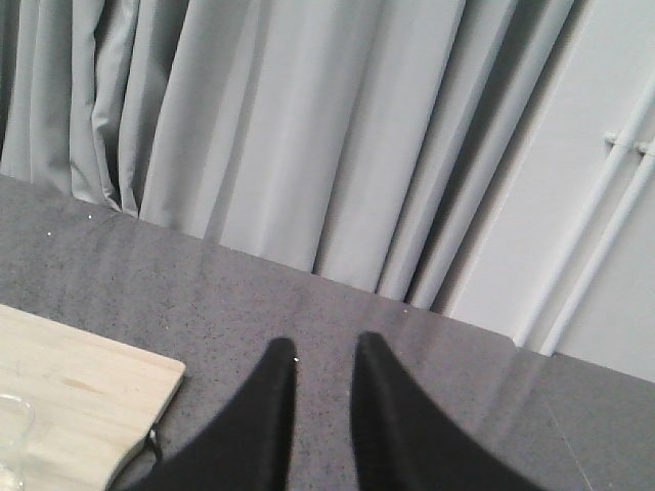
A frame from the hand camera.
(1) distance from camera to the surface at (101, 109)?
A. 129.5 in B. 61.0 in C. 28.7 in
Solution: C
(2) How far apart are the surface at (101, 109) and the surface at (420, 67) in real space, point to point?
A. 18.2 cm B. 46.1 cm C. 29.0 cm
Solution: B
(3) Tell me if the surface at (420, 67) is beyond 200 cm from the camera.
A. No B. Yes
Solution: A
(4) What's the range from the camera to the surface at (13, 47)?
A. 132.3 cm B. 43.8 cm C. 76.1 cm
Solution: C
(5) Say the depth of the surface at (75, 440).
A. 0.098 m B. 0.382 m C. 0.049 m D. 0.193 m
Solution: B
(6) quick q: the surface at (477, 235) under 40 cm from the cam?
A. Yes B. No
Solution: B
